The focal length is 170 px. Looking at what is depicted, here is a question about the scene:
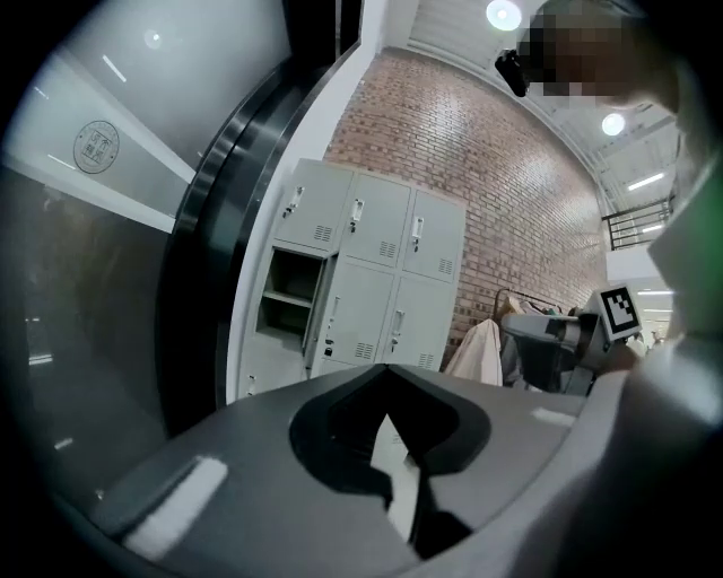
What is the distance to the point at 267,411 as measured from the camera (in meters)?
0.05

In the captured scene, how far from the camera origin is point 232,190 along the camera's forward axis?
449 mm

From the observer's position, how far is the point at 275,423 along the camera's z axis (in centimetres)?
4.5
